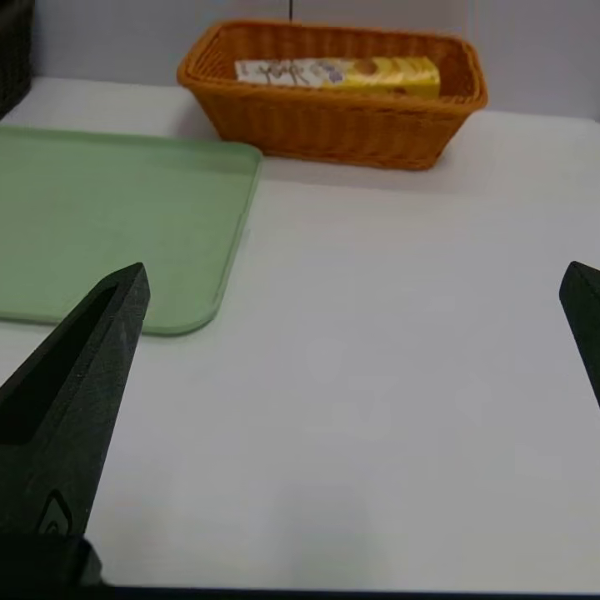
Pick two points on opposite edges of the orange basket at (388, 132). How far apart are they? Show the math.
Physical size ≈ 27.3 cm
Edges: (179, 82), (482, 107)
Apparent size = √((482 - 179)² + (107 - 82)²) = 304 px
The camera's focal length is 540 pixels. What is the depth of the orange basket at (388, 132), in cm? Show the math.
Distance = focal length × physical size / apparent size = 540 × 27.3 / 304 = 48.5 cm
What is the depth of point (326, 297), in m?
0.411
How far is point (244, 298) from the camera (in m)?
0.408
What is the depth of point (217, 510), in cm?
28.9
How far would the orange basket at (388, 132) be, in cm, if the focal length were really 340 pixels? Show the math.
Distance = focal length × physical size / apparent size = 340 × 27.3 / 304 = 30.5 cm
